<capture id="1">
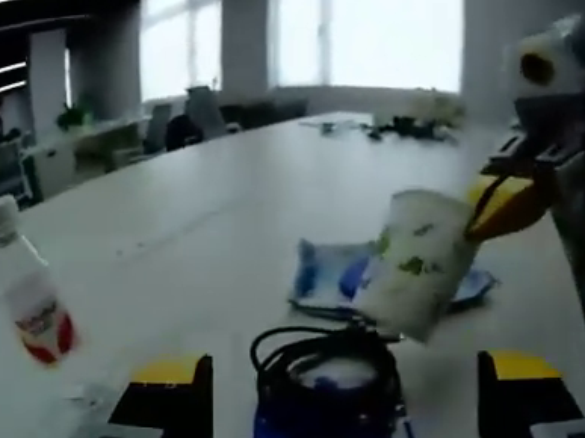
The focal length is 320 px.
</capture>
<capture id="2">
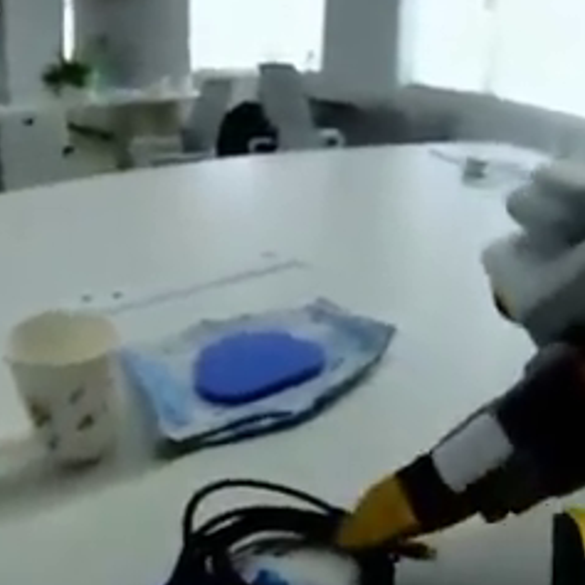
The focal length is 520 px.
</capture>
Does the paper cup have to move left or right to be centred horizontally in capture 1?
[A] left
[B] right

A

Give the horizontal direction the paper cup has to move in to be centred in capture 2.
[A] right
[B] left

A

